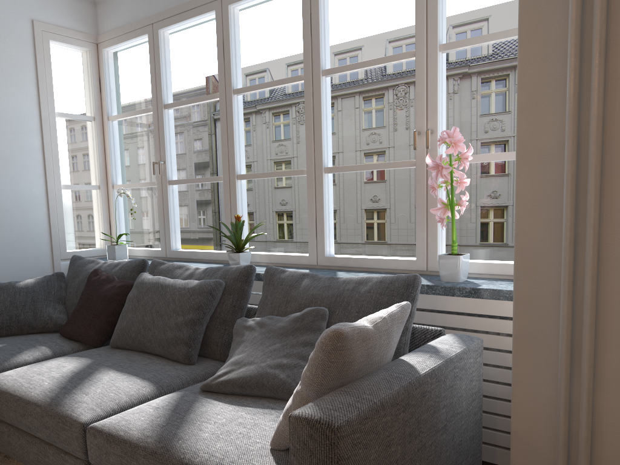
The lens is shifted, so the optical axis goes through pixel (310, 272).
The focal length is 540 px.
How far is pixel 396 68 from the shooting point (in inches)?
2265

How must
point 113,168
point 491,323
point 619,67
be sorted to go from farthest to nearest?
point 113,168 > point 491,323 > point 619,67

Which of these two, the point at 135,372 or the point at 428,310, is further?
the point at 428,310

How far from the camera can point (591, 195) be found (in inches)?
53.2

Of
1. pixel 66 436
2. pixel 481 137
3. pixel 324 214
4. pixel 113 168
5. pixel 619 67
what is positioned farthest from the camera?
pixel 481 137

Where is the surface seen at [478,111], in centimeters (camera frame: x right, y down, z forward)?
(1700, -1636, 5418)

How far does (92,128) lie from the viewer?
21.5m

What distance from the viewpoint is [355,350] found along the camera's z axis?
60.1 inches

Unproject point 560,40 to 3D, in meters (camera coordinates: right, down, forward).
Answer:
(0.65, -0.60, 1.39)

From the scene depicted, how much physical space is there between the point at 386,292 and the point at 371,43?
202 ft

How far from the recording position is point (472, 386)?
77.4 inches

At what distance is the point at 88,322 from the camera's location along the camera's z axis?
9.90 ft

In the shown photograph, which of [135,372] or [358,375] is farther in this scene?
[135,372]

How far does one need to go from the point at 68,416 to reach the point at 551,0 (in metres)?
2.09

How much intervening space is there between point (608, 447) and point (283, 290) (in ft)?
4.69

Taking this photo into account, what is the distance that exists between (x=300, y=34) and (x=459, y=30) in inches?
1327

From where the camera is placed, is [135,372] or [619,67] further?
[135,372]

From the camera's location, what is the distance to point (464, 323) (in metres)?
2.29

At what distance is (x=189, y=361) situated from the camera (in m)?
2.53

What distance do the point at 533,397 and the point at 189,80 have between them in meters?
29.4

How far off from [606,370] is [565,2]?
960 millimetres

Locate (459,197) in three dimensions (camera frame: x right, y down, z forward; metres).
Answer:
(15.67, -7.95, 56.22)

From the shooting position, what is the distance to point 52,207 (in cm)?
394
